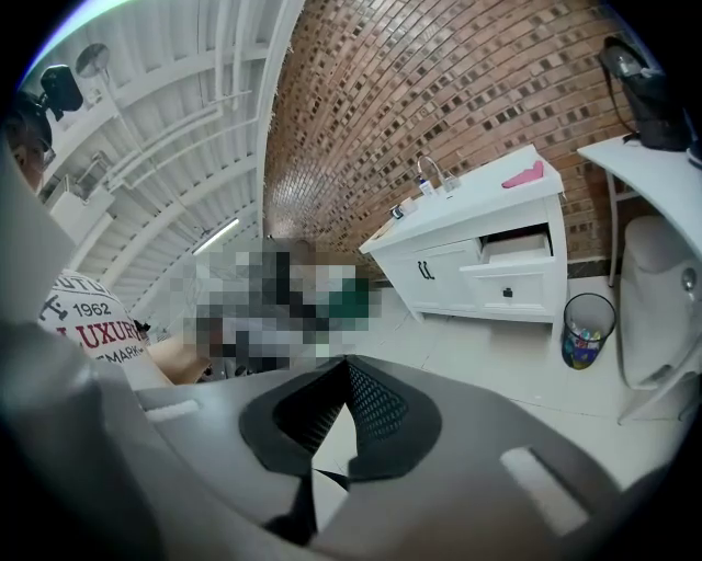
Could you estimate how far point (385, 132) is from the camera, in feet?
3.4
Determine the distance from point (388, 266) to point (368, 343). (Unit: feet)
2.8
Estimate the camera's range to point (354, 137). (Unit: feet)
4.0
